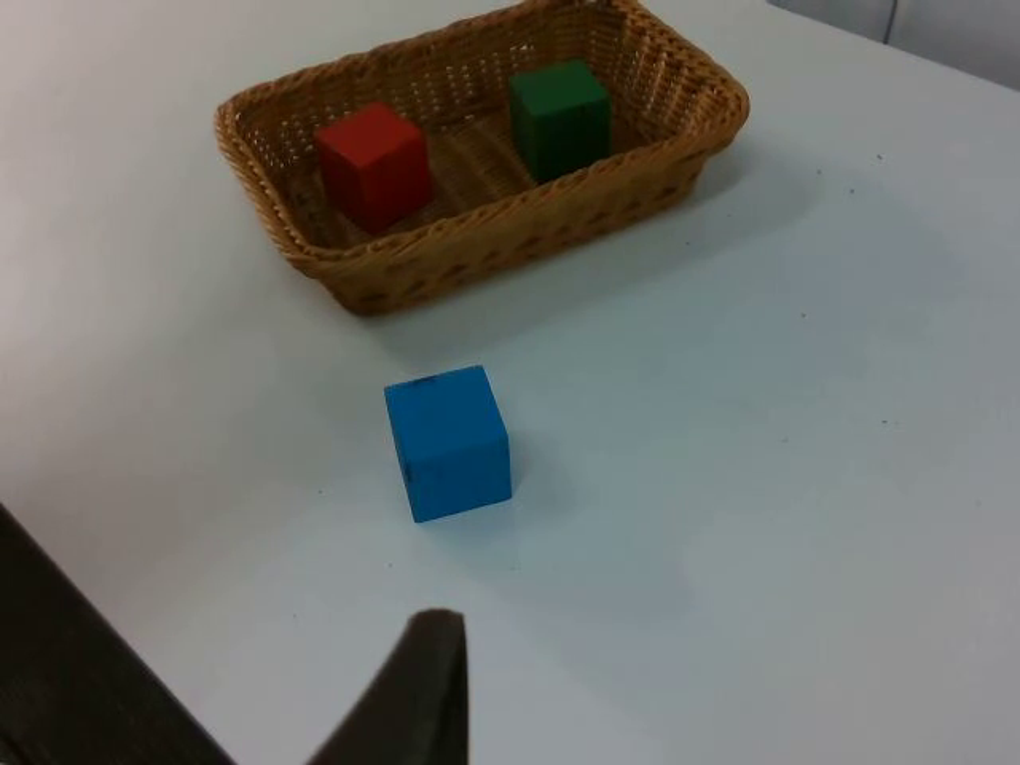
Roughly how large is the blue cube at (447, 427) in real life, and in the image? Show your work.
Real size ≈ 6.7 cm
Edge pixels: (435, 376), (468, 509)
Size in the image = √((468 − 435)² + (509 − 376)²) = 137 px
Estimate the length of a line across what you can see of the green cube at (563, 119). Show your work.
Real size ≈ 6.4 cm
Edge pixels: (514, 132), (610, 107)
Size in the image = √((610 − 514)² + (132 − 107)²) = 99 px
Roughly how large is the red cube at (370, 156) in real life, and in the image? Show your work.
Real size ≈ 6.8 cm
Edge pixels: (349, 114), (401, 217)
Size in the image = √((401 − 349)² + (217 − 114)²) = 115 px
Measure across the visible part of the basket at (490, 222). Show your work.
Real size ≈ 29.3 cm
Edge pixels: (262, 219), (719, 67)
Size in the image = √((719 − 262)² + (219 − 67)²) = 482 px
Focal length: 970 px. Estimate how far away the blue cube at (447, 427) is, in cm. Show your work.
Distance = focal length × real size ÷ size in the image = 970 × 6.7 ÷ 137 = 47.4 cm
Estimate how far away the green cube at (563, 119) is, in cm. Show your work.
Distance = focal length × real size ÷ size in the image = 970 × 6.4 ÷ 99 = 62.7 cm
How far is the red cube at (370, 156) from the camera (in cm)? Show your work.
Distance = focal length × real size ÷ size in the image = 970 × 6.8 ÷ 115 = 57.4 cm
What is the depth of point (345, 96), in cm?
63.7
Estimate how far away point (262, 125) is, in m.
0.621
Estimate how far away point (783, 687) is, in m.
0.411
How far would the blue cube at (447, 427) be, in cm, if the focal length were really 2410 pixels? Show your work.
Distance = focal length × real size ÷ size in the image = 2410 × 6.7 ÷ 137 = 117.9 cm
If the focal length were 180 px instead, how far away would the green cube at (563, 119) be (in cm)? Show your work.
Distance = focal length × real size ÷ size in the image = 180 × 6.4 ÷ 99 = 11.6 cm
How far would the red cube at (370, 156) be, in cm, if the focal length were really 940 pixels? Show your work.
Distance = focal length × real size ÷ size in the image = 940 × 6.8 ÷ 115 = 55.6 cm
